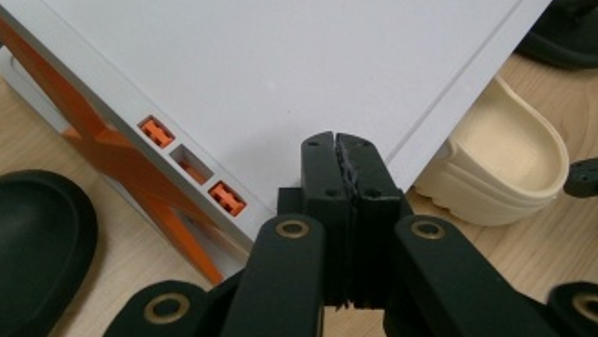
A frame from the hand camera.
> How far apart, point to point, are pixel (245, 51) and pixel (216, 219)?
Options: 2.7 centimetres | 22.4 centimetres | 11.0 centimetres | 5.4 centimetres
5.4 centimetres
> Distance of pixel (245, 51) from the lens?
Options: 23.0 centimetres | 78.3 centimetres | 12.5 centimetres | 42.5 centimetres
12.5 centimetres
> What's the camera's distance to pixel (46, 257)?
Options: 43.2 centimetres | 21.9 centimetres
21.9 centimetres
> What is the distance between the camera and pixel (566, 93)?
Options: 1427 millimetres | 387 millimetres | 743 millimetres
387 millimetres
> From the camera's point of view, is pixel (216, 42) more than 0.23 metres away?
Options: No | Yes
No
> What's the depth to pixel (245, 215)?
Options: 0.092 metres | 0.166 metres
0.092 metres
